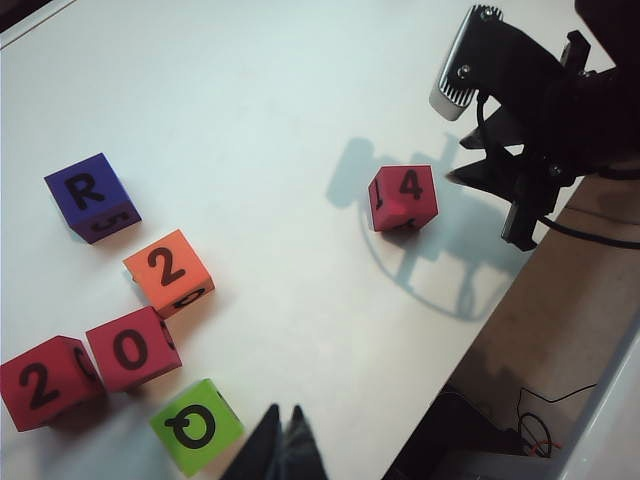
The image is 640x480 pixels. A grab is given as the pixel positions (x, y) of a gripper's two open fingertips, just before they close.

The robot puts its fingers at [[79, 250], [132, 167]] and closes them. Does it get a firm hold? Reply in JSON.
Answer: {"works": true}

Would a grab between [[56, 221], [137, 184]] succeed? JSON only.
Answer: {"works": true}

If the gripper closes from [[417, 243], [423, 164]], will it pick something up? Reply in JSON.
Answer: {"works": true}

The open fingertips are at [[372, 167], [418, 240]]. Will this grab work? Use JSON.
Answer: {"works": true}

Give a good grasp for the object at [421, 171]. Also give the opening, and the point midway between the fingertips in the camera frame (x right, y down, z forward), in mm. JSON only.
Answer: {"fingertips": [[367, 172], [431, 232]], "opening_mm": 88, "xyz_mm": [72, -40, 461]}

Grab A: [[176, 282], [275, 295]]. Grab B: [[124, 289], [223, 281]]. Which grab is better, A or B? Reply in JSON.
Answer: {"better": "B", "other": "finger_hits_object"}

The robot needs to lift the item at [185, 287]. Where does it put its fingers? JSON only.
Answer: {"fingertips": [[110, 312], [194, 361]]}

